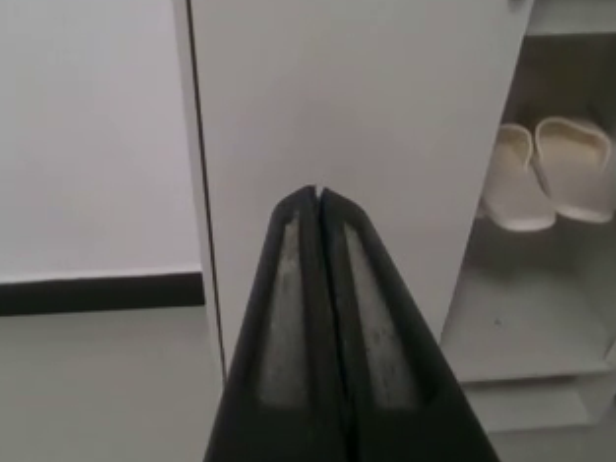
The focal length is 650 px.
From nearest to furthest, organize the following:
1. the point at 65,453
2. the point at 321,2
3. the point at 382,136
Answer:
the point at 321,2 < the point at 382,136 < the point at 65,453

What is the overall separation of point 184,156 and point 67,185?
0.481 feet

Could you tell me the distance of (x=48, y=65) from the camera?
663 mm

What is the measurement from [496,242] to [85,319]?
0.566 metres

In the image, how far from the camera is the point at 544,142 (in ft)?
2.214

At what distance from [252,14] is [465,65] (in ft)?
0.483

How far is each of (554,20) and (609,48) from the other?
259 mm

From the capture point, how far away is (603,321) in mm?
767

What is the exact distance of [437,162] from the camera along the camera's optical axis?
494 mm

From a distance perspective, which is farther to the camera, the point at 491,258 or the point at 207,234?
the point at 491,258

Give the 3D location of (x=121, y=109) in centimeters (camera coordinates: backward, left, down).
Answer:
(-70.7, 20.5, -13.4)

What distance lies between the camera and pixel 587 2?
1.766 feet

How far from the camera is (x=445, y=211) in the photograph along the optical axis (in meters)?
0.531

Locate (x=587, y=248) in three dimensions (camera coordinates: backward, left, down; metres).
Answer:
(-0.796, -0.331, 0.022)

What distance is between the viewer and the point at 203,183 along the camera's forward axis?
0.468 m

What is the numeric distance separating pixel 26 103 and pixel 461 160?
0.467 metres

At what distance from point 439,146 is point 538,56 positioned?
320 mm

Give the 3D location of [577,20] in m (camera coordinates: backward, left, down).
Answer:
(-0.515, -0.206, -0.161)

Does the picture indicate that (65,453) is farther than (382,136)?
Yes

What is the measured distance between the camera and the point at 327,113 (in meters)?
0.448

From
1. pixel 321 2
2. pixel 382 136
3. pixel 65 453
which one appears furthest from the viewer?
pixel 65 453

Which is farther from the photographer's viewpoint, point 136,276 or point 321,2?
point 136,276

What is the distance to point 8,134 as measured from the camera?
71.1 cm
